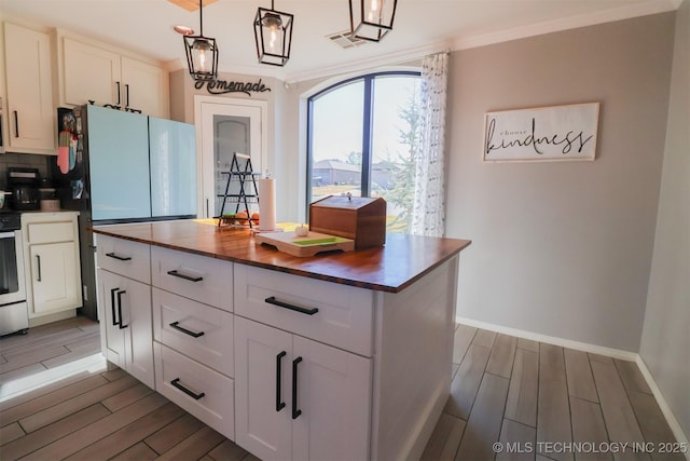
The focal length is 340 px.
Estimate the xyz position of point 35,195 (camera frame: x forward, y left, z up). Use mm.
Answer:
(2928, 2648, 295)

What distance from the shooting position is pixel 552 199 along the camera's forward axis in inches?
102

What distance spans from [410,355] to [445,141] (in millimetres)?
2186

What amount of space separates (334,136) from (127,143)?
6.62 ft

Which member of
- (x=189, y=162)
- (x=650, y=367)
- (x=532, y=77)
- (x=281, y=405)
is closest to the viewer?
(x=281, y=405)

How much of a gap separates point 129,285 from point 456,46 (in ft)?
9.76

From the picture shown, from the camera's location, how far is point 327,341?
111 centimetres

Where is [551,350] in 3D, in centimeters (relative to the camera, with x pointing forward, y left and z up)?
(257, -155, -90)

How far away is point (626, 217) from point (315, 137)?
120 inches

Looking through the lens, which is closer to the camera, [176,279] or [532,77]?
[176,279]

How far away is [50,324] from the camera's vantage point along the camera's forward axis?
2.84 metres

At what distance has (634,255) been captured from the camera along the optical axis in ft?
7.75

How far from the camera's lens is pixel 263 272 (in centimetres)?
122

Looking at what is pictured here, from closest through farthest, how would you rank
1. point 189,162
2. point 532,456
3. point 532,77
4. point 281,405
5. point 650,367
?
1. point 281,405
2. point 532,456
3. point 650,367
4. point 532,77
5. point 189,162

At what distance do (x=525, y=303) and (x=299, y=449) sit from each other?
2238mm

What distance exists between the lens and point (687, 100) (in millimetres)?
1932

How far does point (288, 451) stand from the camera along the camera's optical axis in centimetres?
125

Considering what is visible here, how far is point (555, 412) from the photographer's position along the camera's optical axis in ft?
5.97

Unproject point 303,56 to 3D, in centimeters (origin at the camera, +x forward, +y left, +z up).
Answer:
(341, 41, 173)

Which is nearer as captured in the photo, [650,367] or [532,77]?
[650,367]

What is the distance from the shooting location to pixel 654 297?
2189 mm

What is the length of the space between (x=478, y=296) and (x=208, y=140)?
10.2ft

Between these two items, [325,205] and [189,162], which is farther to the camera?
[189,162]
